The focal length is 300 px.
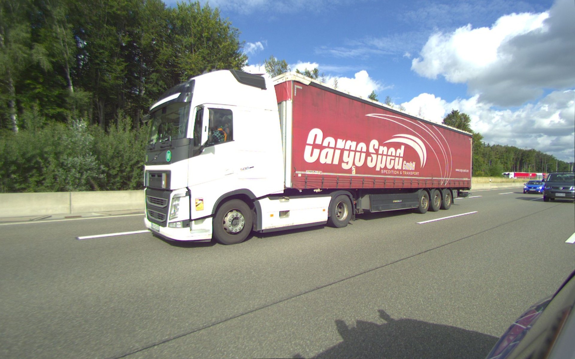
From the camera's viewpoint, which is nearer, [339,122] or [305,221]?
[305,221]

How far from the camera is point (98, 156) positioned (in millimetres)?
25641

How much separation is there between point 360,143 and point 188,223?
5.77m

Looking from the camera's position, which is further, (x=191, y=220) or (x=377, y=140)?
(x=377, y=140)

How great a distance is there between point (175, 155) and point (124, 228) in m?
2.89

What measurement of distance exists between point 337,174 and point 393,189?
176 inches

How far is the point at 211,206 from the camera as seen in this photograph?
242 inches

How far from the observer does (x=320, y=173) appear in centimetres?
820

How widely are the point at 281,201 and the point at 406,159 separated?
252 inches

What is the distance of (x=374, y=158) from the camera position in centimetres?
1001

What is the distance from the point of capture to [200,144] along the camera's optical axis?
617cm

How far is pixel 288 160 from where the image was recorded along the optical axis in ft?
24.8

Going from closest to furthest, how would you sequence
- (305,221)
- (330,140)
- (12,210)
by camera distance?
(305,221)
(330,140)
(12,210)

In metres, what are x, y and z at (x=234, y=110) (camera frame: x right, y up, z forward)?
(-1.07, 1.39, 6.55)

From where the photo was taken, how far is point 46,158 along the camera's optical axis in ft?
77.4

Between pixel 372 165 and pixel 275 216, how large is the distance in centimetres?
435

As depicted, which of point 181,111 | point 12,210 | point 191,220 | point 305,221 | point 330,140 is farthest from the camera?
point 12,210

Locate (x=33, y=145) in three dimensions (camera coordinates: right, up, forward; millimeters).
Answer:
(-18689, 2216, 22167)

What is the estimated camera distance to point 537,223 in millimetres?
9943

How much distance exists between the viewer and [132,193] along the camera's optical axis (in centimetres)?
1233

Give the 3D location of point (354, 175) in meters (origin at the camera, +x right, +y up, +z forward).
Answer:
(2.18, 0.01, 9.21)

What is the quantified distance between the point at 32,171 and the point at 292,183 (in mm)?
24192
